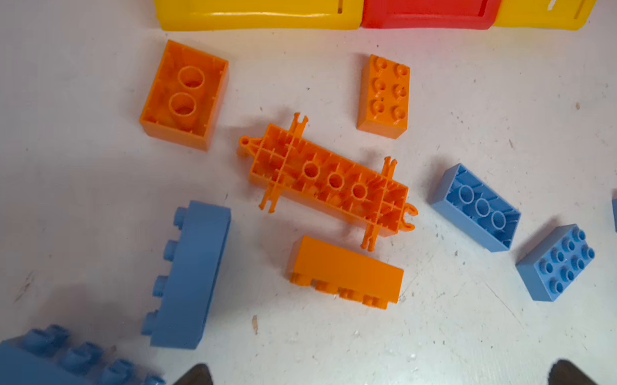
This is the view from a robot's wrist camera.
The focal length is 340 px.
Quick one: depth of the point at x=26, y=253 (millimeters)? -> Close to 194 millimeters.
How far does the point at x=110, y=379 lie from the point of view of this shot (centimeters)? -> About 16.5 centimeters from the camera.
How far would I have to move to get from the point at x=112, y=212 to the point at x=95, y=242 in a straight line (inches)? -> 0.6 inches or so.
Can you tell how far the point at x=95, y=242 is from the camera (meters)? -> It's 0.200 meters away.
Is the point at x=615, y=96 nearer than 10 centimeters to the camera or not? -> no
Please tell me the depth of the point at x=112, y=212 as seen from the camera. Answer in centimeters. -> 20.5 centimeters.
